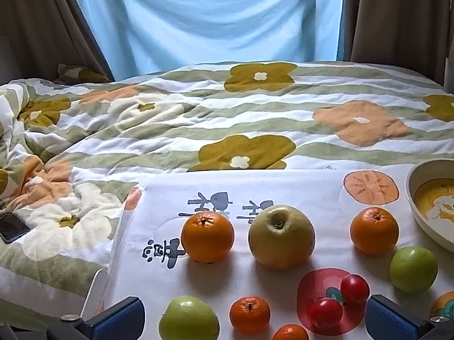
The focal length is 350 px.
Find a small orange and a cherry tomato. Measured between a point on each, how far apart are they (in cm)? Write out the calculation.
Small orange: at (208, 233), depth: about 38.1 cm
Cherry tomato: at (354, 287), depth: about 34.4 cm
Gap in the image plane: about 16.5 cm
Depth gap = 38.1 - 34.4 = 3.7 cm
Straight-line distance = sqrt(gap in the image plane^2 + depth gap^2) = sqrt(16.5^2 + 3.7^2) = 16.9 cm
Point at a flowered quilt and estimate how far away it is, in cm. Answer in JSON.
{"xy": [62, 156], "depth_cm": 97.3}
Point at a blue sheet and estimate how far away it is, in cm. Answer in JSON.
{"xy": [167, 8], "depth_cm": 141.5}
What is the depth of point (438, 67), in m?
1.39
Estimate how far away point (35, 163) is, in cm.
91.9
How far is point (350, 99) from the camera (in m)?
1.11
